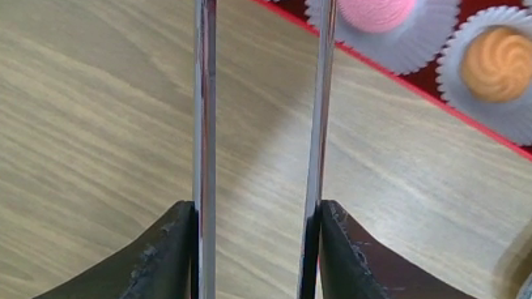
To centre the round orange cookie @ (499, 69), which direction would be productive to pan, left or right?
right
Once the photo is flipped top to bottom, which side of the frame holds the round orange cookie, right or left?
right
